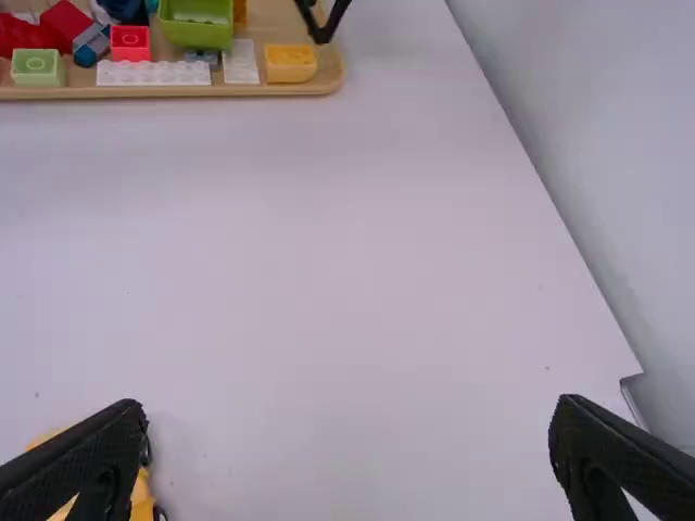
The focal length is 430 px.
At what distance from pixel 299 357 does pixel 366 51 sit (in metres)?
0.362

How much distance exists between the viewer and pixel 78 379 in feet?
0.874

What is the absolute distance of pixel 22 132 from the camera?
0.343 meters

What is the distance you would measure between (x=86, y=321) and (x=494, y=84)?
0.504 meters

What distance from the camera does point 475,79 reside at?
49.6 cm

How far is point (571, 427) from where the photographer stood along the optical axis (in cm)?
8.7

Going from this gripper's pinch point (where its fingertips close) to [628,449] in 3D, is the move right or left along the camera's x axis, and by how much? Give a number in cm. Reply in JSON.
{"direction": "right", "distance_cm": 4.5}

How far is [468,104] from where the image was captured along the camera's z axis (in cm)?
47.1

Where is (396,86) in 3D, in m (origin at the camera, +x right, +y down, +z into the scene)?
(0.052, -0.195, 0.462)

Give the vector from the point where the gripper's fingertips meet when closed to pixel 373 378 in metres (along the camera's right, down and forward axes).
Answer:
(0.016, 0.046, 0.209)

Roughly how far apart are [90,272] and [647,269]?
17.58 inches

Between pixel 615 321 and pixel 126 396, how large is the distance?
0.390 m

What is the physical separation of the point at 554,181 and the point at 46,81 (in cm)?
48.4

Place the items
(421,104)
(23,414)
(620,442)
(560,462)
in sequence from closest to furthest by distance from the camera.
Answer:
(620,442) < (560,462) < (23,414) < (421,104)

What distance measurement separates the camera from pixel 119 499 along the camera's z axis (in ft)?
0.280

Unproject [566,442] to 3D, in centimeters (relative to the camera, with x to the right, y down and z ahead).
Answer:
(4.6, 3.7, 8.9)

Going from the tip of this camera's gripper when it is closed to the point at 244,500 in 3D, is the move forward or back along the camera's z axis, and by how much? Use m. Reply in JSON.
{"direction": "forward", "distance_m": 0.158}

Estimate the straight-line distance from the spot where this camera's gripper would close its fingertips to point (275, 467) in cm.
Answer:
19.8

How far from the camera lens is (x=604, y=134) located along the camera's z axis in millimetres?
390

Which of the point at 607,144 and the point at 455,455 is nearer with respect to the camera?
the point at 455,455

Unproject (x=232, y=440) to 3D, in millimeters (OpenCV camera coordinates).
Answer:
(-73, 110, 267)

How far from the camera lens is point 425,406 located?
30.1 cm

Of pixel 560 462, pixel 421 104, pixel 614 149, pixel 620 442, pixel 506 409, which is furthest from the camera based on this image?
pixel 421 104

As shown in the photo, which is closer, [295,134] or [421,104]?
[295,134]

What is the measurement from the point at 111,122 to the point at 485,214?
1.130ft

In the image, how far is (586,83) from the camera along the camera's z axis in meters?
0.402
